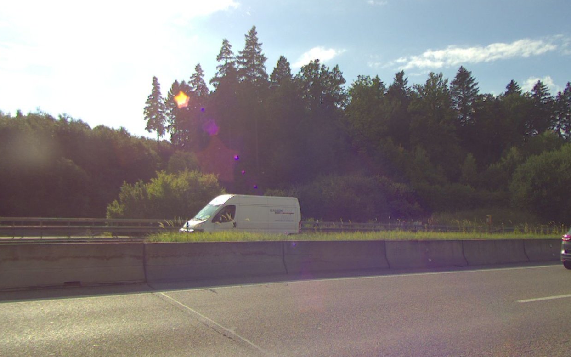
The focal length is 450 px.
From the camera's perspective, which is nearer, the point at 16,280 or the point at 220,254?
the point at 16,280

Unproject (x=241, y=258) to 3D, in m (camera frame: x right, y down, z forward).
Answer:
(-1.06, 1.86, 10.79)

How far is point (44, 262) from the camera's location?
858 cm

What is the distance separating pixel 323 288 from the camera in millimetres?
9120

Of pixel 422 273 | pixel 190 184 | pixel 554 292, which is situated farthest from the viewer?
pixel 190 184

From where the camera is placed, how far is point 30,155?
78930 mm

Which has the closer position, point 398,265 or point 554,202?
point 398,265

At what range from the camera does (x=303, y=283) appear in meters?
9.72

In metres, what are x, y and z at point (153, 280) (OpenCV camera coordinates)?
(-2.81, 2.08, 9.42)

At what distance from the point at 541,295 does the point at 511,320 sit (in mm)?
2887

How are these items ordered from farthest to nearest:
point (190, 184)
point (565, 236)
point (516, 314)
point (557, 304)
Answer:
point (190, 184) > point (565, 236) > point (557, 304) > point (516, 314)

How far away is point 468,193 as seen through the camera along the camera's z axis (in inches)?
2608

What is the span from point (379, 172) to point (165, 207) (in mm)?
48346

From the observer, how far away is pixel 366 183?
2424 inches

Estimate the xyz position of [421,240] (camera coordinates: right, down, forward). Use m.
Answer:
(4.29, 1.91, 14.26)

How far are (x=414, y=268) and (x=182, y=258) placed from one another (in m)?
6.78

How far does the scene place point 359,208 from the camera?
55.3 meters

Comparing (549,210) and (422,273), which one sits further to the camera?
(549,210)

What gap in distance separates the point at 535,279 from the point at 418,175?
216ft

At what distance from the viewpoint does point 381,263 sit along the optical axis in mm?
13035

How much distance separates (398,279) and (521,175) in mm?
59436

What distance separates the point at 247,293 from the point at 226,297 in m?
0.71

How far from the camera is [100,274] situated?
29.5 feet
